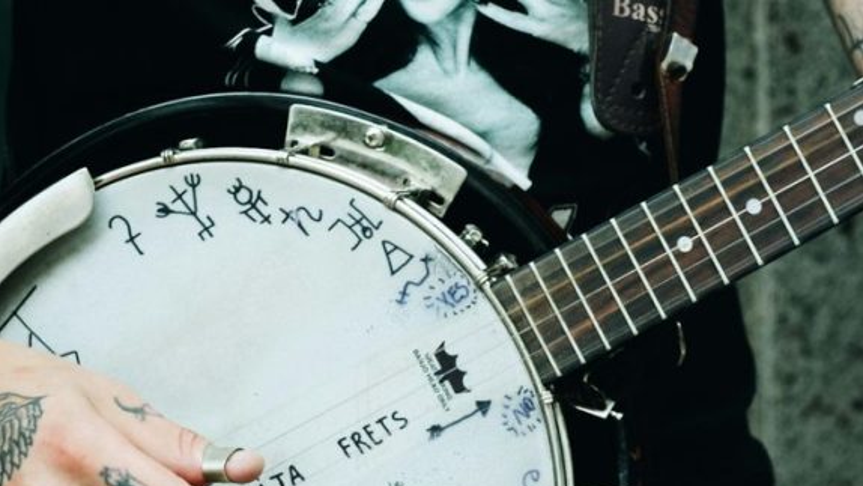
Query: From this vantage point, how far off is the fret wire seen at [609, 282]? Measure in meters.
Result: 0.759 meters.
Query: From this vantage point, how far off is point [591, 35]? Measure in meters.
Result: 0.803 meters.
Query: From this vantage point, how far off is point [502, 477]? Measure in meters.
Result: 0.756 meters.
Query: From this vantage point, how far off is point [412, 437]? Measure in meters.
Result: 0.764 meters.
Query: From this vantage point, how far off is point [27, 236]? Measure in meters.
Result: 0.769 meters.
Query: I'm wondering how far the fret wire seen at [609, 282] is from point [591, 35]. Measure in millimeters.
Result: 118 millimeters.
